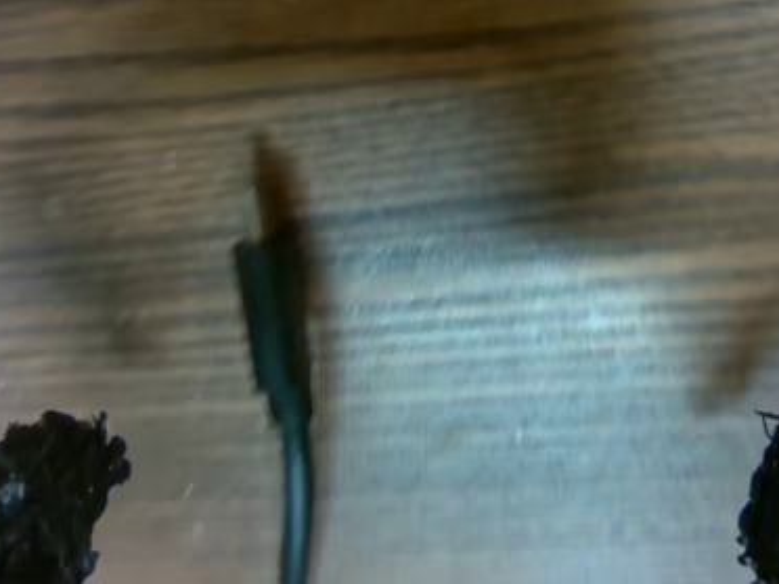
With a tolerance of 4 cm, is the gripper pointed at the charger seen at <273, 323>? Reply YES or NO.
YES
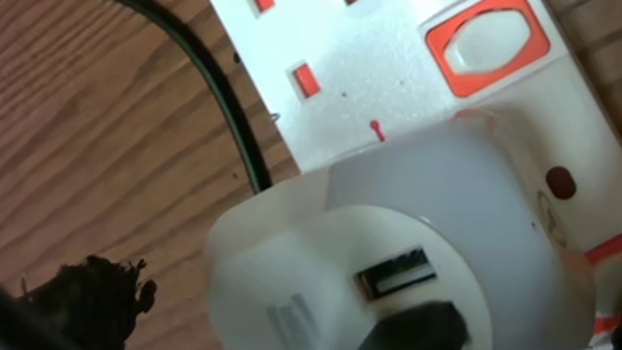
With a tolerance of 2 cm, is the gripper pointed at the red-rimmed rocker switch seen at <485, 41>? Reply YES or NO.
NO
